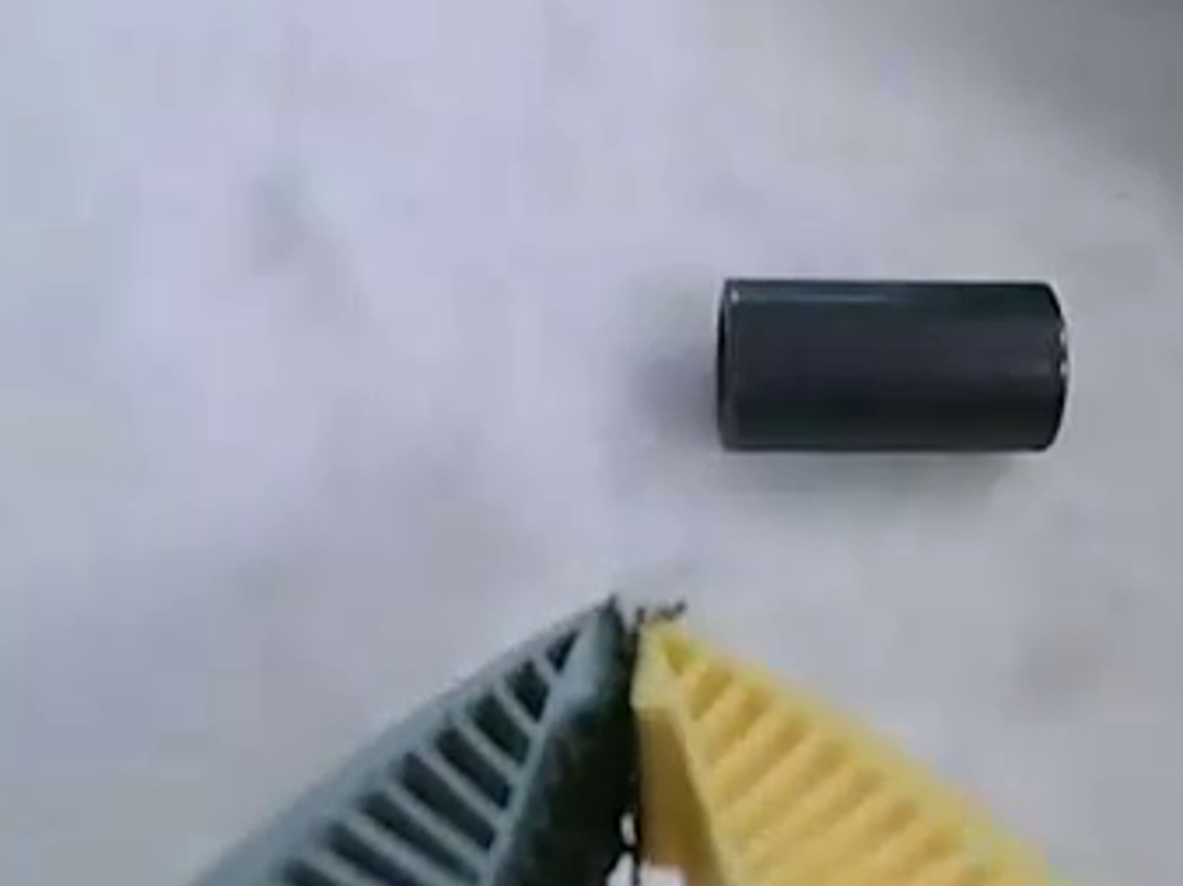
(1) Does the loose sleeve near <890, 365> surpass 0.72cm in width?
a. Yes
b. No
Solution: a
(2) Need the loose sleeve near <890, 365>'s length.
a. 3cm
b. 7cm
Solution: a
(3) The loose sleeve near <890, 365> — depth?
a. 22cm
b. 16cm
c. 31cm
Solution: b
